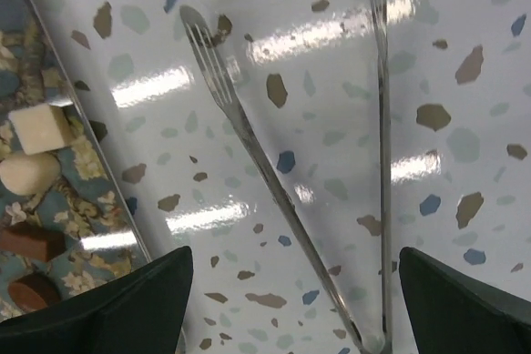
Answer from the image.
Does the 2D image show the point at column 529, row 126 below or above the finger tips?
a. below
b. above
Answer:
b. above
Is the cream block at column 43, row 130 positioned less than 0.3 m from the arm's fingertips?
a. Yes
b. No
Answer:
a. Yes
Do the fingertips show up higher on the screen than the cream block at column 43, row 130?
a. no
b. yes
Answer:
a. no
